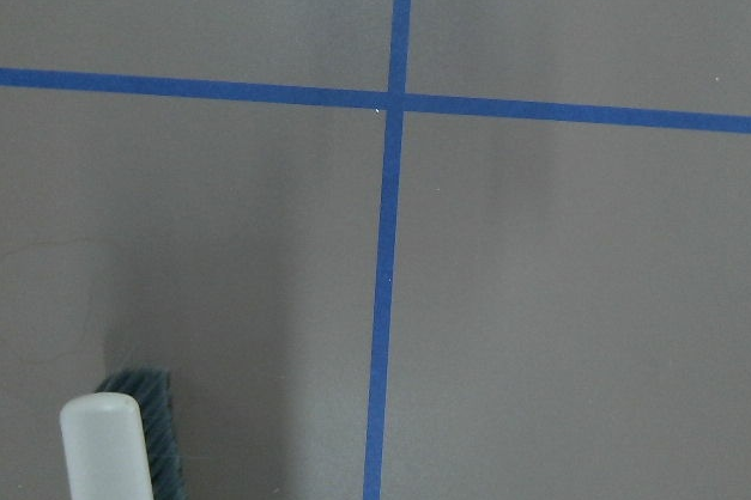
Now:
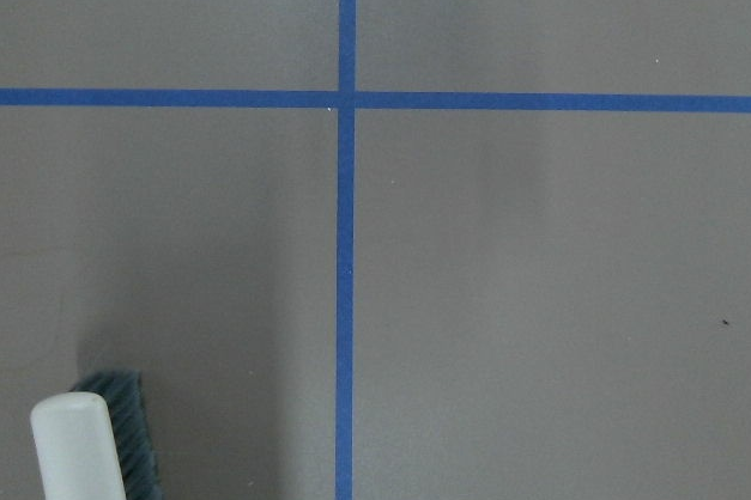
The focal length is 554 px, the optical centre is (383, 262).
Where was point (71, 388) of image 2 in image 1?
[100, 386]
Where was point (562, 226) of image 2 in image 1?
[609, 243]
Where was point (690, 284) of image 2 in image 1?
[735, 308]
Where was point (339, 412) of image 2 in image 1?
[370, 422]
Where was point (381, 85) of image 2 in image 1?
[431, 88]
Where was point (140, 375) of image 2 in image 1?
[169, 374]
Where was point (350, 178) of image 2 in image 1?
[394, 183]
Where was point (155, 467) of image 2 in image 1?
[179, 469]
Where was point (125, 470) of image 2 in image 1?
[153, 475]
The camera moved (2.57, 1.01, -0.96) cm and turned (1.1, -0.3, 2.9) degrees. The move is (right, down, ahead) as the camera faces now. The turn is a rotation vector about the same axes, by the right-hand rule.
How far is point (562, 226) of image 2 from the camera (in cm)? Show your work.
In image 1: (609, 243)
Lens distortion: small
Without the rotation = (609, 243) rotated by (-1.1, 0.3, -2.9) degrees = (611, 242)
Disparity in x = 611 − 562 = 49 px
Pixels from centre = 611 − 383 = 228 px
Depth = (focal length × move right − pixels from centre × move ahead) ÷ disparity = (554 × 2.57 − 228 × (-0.96)) ÷ 49 = (1423.78 − (-218.88)) ÷ 49 = 1642.66 ÷ 49 = 33.5 cm
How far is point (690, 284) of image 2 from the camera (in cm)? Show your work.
In image 1: (735, 308)
Lens distortion: small
Without the rotation = (735, 308) rotated by (-1.1, 0.3, -2.9) degrees = (742, 301)
Disparity in x = 742 − 690 = 52 px
Pixels from centre = 742 − 383 = 359 px
Depth = (focal length × move right − pixels from centre × move ahead) ÷ disparity = (554 × 2.57 − 359 × (-0.96)) ÷ 52 = (1423.78 − (-344.64)) ÷ 52 = 1768.42 ÷ 52 = 34.0 cm
